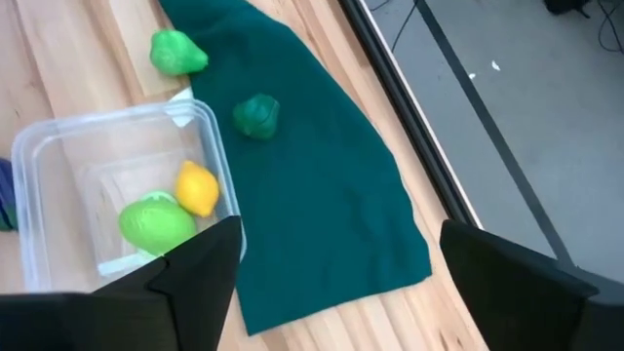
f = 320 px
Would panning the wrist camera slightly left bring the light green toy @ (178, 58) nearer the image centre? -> yes
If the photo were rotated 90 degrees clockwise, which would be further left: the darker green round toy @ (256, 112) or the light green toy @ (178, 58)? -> the darker green round toy
